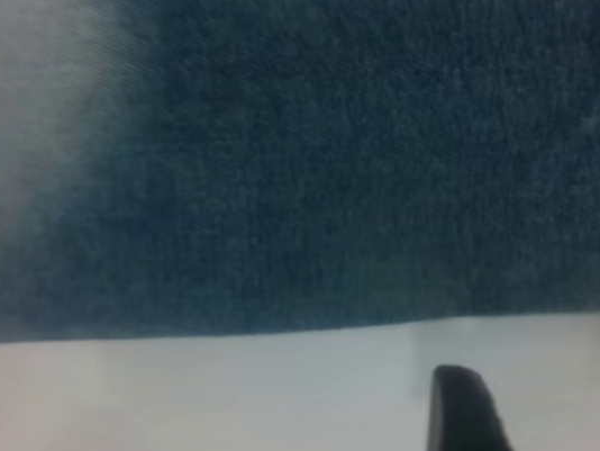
The depth of the surface at (502, 124) is one hundred thirty-nine millimetres.
The actual distance between the surface at (387, 371) and the surface at (302, 411) is close to twenty-six millimetres.
The surface at (257, 340) is at a depth of one hundred seventy-four millimetres.
